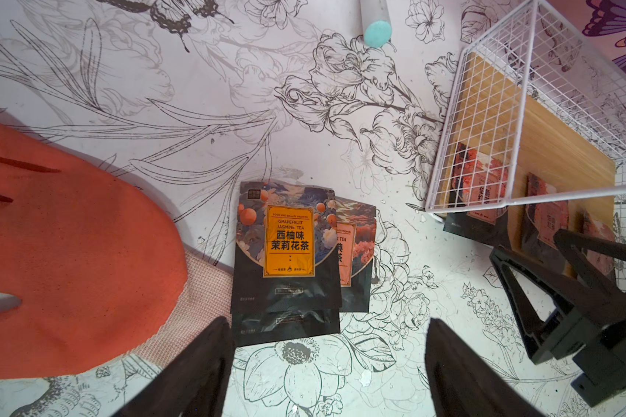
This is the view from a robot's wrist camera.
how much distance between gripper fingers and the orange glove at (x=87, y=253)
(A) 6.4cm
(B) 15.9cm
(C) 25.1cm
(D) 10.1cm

B

